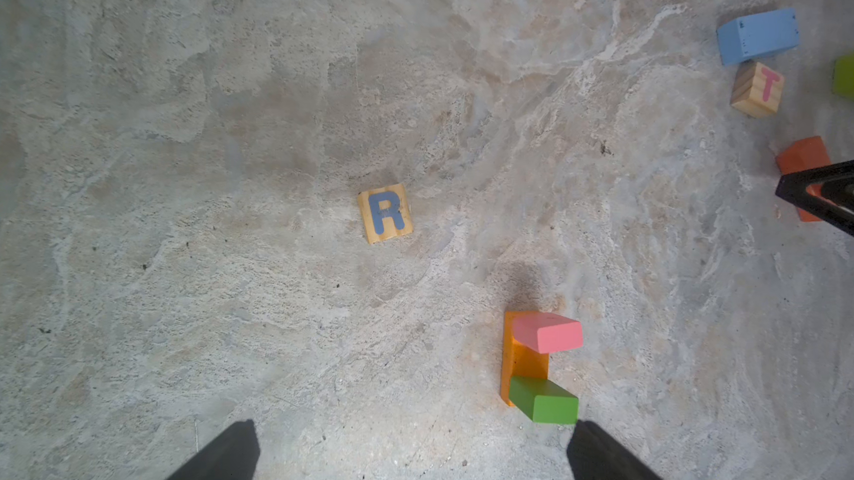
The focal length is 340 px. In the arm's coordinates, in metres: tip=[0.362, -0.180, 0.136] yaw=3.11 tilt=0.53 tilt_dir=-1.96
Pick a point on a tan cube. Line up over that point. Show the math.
Tan cube: pixel (757, 91)
Where the gripper would land: (370, 334)
Gap right in the image ≈ 0.303 m
Gap up in the image ≈ 0.171 m
Image right, in the arm's axes = (cos(yaw), sin(yaw)) = (cos(3.11), sin(3.11)) = (-1.000, 0.032)
Image up, in the arm's axes = (-sin(yaw), cos(yaw)) = (-0.032, -1.000)
Move = gap right · image right + gap up · image up = 0.303 · (-1.000, 0.032) + 0.171 · (-0.032, -1.000) = (-0.308, -0.161) m
Target = tip + move = (0.362, -0.180) + (-0.308, -0.161) = (0.054, -0.341) m
Length of the move = √((-0.308)² + (-0.161)²) = 0.348 m
Lined up before the move (within 0.02 m)? 0.348 ≥ 0.02, so no
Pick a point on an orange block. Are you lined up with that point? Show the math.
Orange block: pixel (524, 362)
Where the gripper would land: (370, 334)
Gap right in the image ≈ 0.103 m
Gap up in the image ≈ -0.020 m
Image right, in the arm's axes = (cos(yaw), sin(yaw)) = (cos(3.11), sin(3.11)) = (-1.000, 0.032)
Image up, in the arm's axes = (-sin(yaw), cos(yaw)) = (-0.032, -1.000)
Move = gap right · image right + gap up · image up = 0.103 · (-1.000, 0.032) + (-0.020) · (-0.032, -1.000) = (-0.102, 0.023) m
Target = tip + move = (0.362, -0.180) + (-0.102, 0.023) = (0.260, -0.157) m
Length of the move = √((-0.102)² + 0.023²) = 0.105 m
Lined up (within 0.02 m)? 0.105 ≥ 0.02, so no
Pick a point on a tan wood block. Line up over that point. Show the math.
Tan wood block: pixel (385, 207)
Where the gripper would land: (370, 334)
Gap right in the image ≈ 0.007 m
Gap up in the image ≈ 0.076 m
Image right, in the arm's axes = (cos(yaw), sin(yaw)) = (cos(3.11), sin(3.11)) = (-1.000, 0.032)
Image up, in the arm's axes = (-sin(yaw), cos(yaw)) = (-0.032, -1.000)
Move = gap right · image right + gap up · image up = 0.007 · (-1.000, 0.032) + 0.076 · (-0.032, -1.000) = (-0.009, -0.076) m
Target = tip + move = (0.362, -0.180) + (-0.009, -0.076) = (0.353, -0.256) m
Length of the move = √((-0.009)² + (-0.076)²) = 0.077 m
Lined up before the move (within 0.02 m)? 0.077 ≥ 0.02, so no
